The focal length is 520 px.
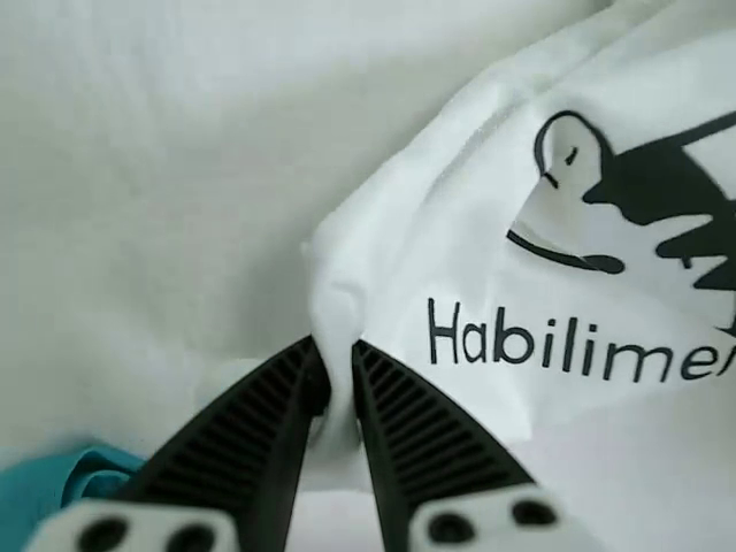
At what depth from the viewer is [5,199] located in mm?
165

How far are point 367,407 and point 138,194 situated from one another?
10.6 centimetres

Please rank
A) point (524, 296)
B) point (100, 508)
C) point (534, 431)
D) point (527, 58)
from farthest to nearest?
point (534, 431) → point (524, 296) → point (527, 58) → point (100, 508)

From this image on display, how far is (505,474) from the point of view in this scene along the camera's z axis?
0.084 meters

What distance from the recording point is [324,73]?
150mm

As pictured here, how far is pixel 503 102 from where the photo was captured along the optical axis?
141mm

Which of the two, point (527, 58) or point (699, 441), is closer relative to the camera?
point (527, 58)

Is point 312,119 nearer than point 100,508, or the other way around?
point 100,508

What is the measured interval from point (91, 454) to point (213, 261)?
0.093 m

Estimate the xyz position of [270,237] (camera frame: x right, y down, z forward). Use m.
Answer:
(-0.032, -0.012, 0.169)

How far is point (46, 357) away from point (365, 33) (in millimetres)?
156

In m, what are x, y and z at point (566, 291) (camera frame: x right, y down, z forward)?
(0.064, 0.005, 0.167)

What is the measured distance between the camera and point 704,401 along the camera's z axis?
19.3 centimetres

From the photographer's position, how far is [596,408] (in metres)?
0.191

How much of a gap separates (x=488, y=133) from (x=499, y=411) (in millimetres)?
97

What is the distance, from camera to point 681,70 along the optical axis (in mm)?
125

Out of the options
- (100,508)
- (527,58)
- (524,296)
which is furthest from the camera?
(524,296)

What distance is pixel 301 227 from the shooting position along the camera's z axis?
0.550 feet

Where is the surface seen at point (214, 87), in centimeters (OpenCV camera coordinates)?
(-4.4, -5.4, 15.1)

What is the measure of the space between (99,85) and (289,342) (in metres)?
0.099

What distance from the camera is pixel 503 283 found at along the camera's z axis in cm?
16.5

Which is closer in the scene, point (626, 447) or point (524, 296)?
point (524, 296)

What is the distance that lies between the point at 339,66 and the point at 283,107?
0.80 inches
